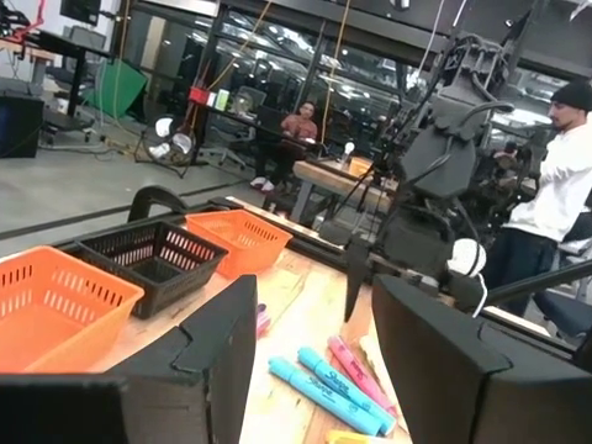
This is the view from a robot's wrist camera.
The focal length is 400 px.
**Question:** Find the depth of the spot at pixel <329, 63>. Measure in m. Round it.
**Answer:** 4.58 m

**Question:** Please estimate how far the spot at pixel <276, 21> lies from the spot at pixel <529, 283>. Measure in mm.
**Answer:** 4684 mm

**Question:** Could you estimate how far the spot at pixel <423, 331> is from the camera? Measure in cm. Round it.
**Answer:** 8 cm

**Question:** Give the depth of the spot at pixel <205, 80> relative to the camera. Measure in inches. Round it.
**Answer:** 188 in

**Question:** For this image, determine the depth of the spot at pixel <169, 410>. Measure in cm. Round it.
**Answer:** 4 cm

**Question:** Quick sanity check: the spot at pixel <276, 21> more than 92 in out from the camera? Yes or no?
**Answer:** yes

